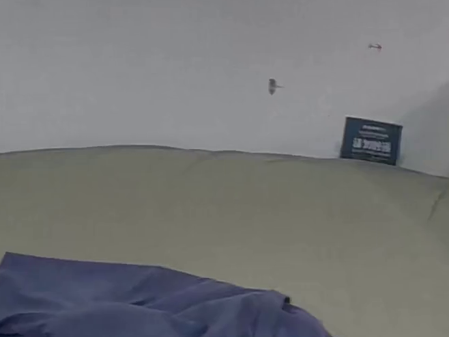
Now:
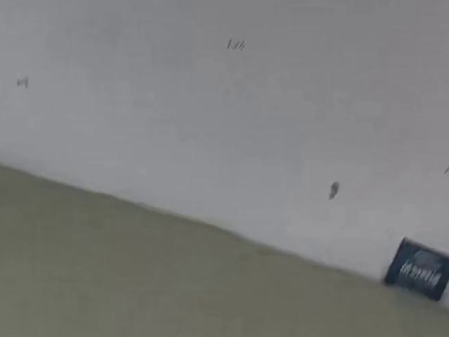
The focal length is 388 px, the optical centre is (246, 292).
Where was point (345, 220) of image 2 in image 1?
[288, 111]
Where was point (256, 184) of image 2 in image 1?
[196, 98]
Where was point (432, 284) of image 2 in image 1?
[386, 151]
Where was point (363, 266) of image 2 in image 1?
[315, 149]
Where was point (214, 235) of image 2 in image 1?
[169, 153]
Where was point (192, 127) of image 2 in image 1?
[124, 61]
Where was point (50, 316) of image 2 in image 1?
[33, 223]
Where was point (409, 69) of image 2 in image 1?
out of view
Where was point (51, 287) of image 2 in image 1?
[26, 207]
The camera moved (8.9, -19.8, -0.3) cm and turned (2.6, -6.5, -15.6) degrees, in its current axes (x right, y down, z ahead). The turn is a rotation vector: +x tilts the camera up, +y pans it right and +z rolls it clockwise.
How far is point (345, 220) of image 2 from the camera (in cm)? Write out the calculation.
Same point in image 1: (288, 111)
Lens distortion: too large to triangulate
Estimated depth: about 98.8 cm
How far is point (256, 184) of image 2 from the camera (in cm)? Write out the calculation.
Same point in image 1: (196, 98)
Lens distortion: too large to triangulate
Estimated depth: about 98.4 cm
